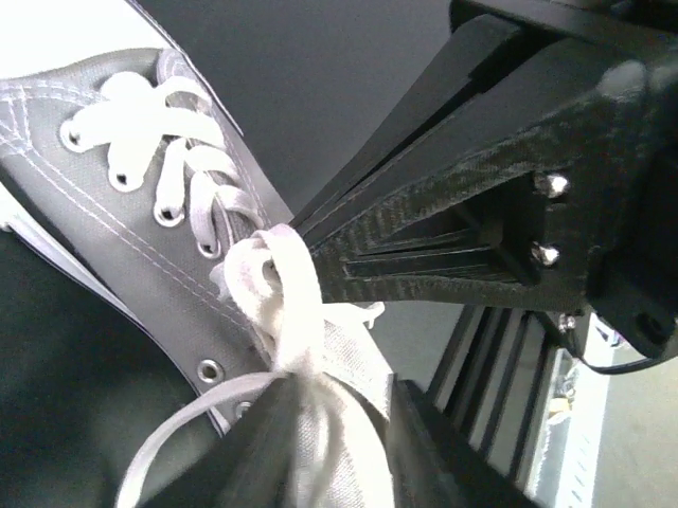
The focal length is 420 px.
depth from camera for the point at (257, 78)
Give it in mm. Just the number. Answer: 221
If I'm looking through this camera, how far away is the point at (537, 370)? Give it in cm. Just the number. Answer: 30.0
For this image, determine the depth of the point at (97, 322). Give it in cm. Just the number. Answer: 14.6
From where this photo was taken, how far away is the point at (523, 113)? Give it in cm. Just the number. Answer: 7.5
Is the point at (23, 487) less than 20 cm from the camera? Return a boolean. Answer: True
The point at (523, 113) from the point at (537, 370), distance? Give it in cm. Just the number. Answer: 27.3
